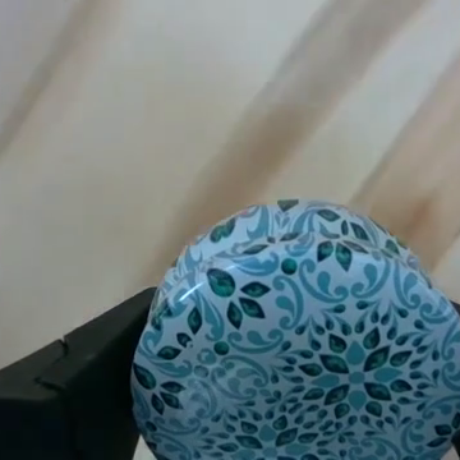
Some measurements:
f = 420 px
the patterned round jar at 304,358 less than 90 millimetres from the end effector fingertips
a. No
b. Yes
b
